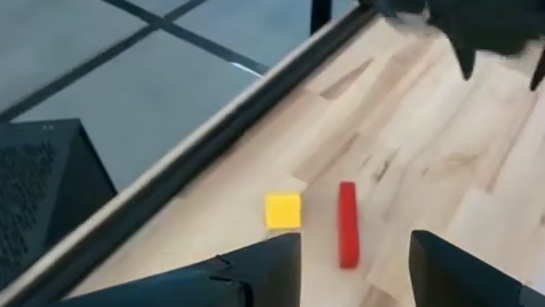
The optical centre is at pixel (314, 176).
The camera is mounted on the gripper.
the fingertips are the origin. camera axes are x right, y down, z forward. where is the red bar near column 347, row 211, in centimeters?
[1.8, 1.2, 27.2]

